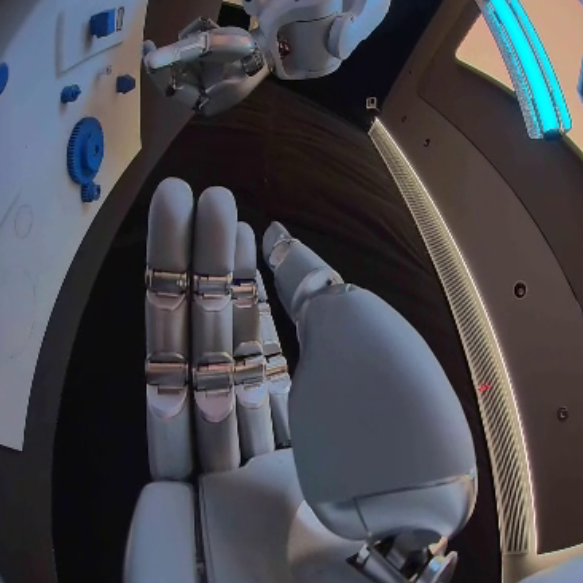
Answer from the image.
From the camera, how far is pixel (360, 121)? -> Depth: 245.0 centimeters.
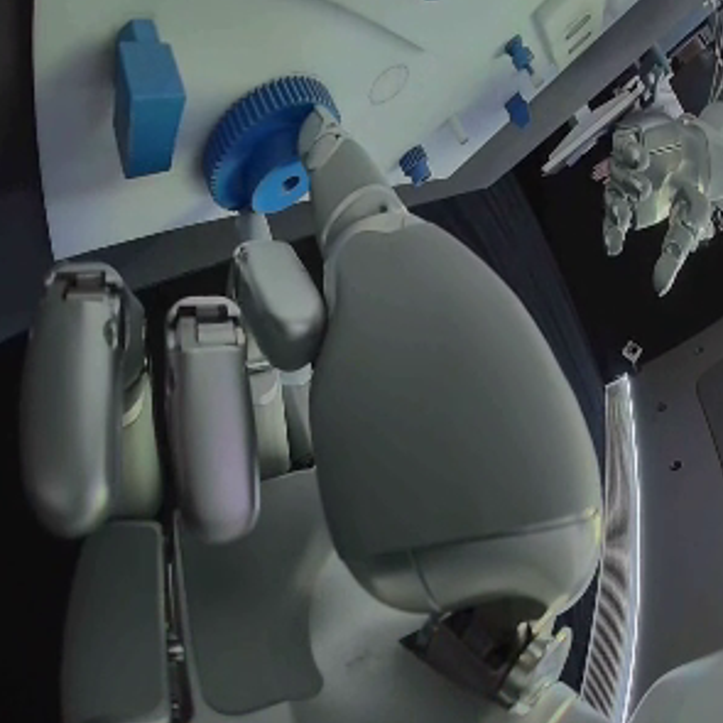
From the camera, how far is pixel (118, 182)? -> Depth: 8.8 centimeters.
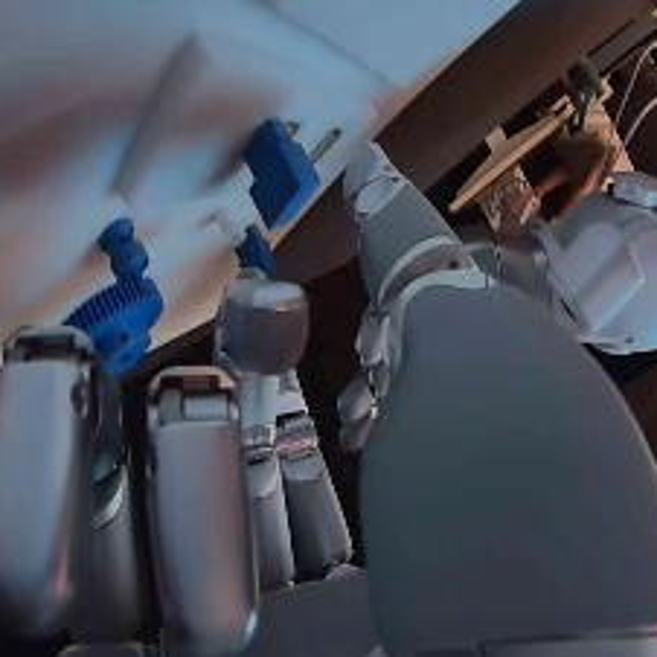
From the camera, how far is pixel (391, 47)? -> Depth: 13.7 centimeters.
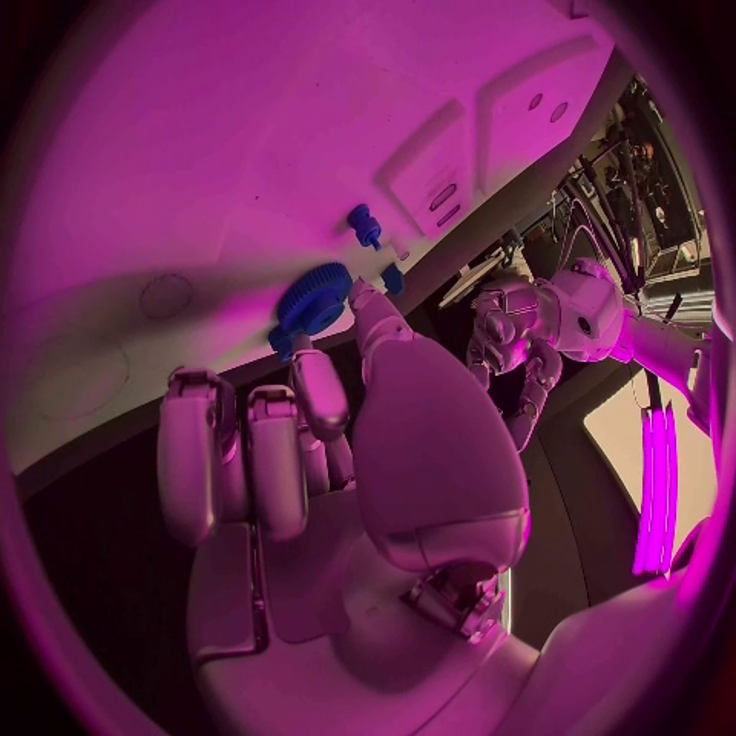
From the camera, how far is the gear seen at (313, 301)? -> Depth: 12.9 centimeters.
